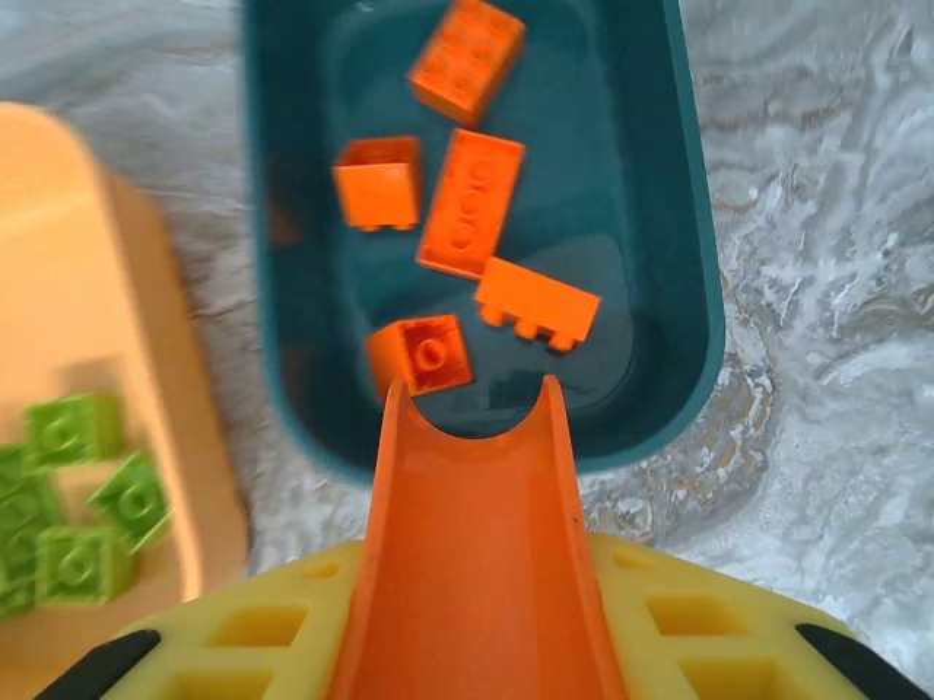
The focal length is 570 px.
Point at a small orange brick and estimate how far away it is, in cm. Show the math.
Pixel: (419, 350)
Edge pixels: (371, 366), (464, 345)
Apparent size = √((464 - 371)² + (366 - 345)²) = 95 px
Real size ≈ 4.3 cm
Distance from the camera = focal length × real size / apparent size = 570 × 4.3 / 95 = 25.8 cm
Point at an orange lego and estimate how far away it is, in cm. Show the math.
Pixel: (482, 164)
Edge pixels: (450, 271), (490, 137)
Apparent size = √((490 - 450)² + (271 - 137)²) = 140 px
Real size ≈ 6.4 cm
Distance from the camera = focal length × real size / apparent size = 570 × 6.4 / 140 = 26.1 cm
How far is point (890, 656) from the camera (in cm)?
24.0
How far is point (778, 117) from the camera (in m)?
0.263
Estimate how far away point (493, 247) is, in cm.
25.2
